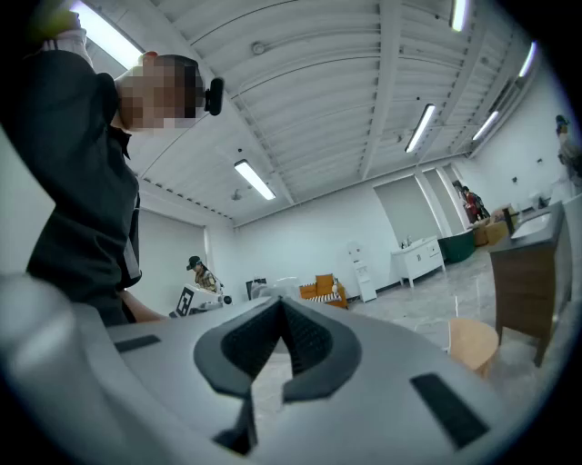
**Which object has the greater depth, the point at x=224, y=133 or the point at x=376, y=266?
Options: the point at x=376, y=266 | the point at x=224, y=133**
the point at x=376, y=266

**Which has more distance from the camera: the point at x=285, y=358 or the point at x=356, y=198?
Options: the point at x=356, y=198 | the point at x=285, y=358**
the point at x=356, y=198

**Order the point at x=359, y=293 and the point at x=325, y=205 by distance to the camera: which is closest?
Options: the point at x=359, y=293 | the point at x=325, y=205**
the point at x=359, y=293

